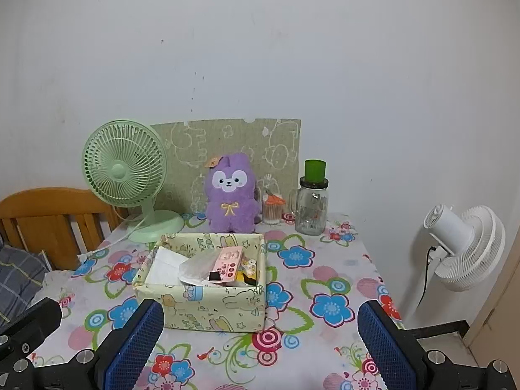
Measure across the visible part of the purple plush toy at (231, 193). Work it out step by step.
Actual size ≈ 12.6 cm
Edges: (206, 195), (253, 192)
Size in pixels = sqrt((253 - 206)^2 + (195 - 192)^2) = 47 px
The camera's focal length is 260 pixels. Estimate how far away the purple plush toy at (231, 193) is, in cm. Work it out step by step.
Distance = focal length * actual size / size in pixels = 260 * 12.6 / 47 = 69.7 cm
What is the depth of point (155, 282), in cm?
36.6
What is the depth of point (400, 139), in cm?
66.2
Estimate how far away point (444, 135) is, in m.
0.636
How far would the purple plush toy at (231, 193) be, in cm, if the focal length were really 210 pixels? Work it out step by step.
Distance = focal length * actual size / size in pixels = 210 * 12.6 / 47 = 56.3 cm
